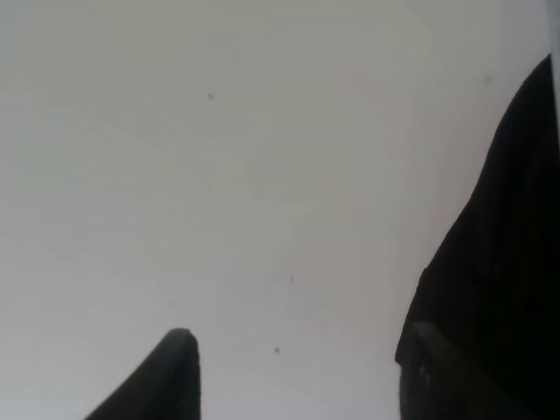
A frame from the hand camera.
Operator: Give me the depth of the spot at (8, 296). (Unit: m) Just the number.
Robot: 0.279
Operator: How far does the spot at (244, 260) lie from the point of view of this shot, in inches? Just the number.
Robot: 10.5
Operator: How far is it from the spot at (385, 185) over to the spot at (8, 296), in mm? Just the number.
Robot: 185
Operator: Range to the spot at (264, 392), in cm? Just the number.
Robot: 25.7
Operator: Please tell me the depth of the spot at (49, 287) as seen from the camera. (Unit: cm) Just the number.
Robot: 27.7
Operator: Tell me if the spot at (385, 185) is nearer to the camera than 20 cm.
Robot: no
